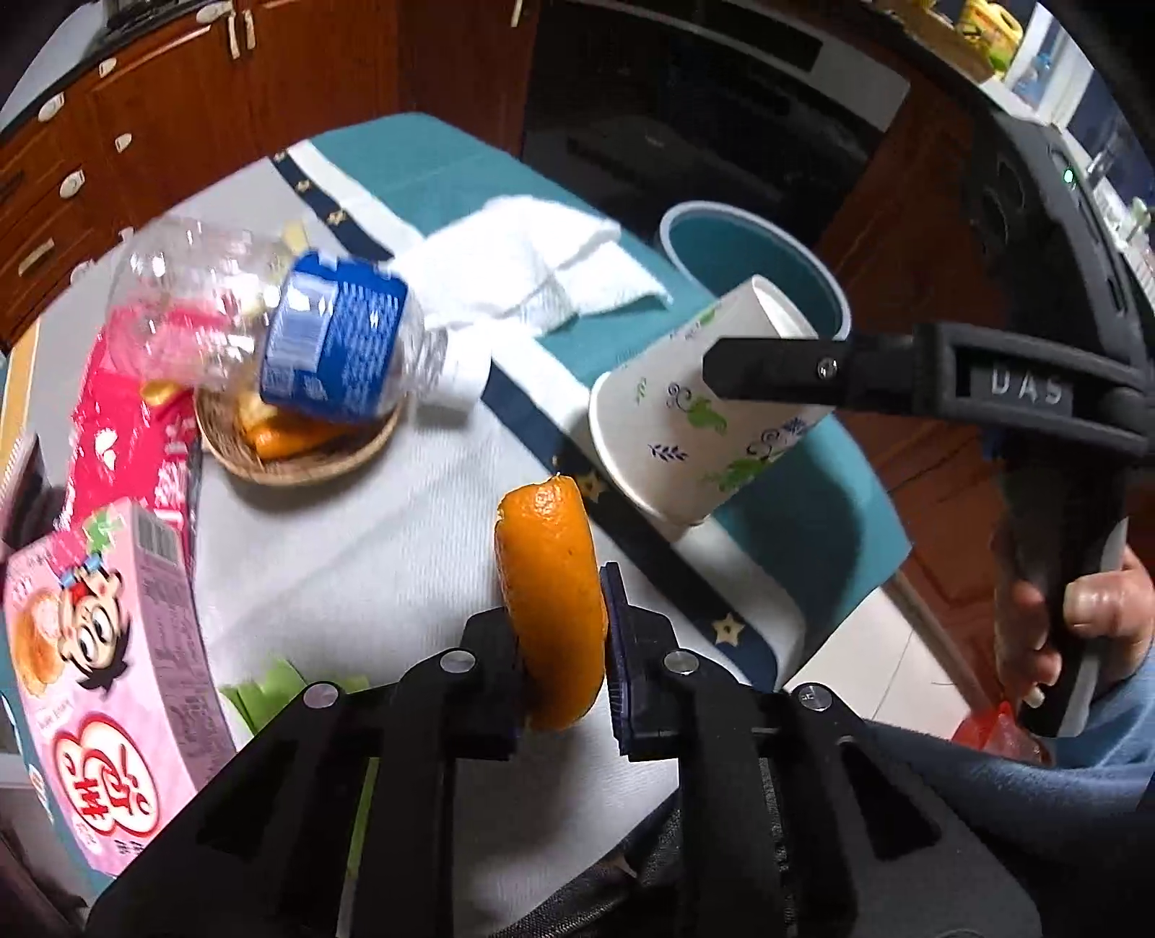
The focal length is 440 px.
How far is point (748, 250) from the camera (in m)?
0.484
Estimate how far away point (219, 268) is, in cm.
10.5
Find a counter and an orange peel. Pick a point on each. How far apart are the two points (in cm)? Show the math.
Counter: pixel (376, 549), depth ~ 17.1 cm
Orange peel: pixel (553, 599), depth ~ 7.1 cm
Offset across the image ~ 7.7 cm
Depth offset = 17.1 - 7.1 = 10.0 cm
Total distance = sqrt(offset across the image**2 + depth offset**2) = sqrt(7.7**2 + 10.0**2) = 12.6 cm
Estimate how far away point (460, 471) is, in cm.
19.2
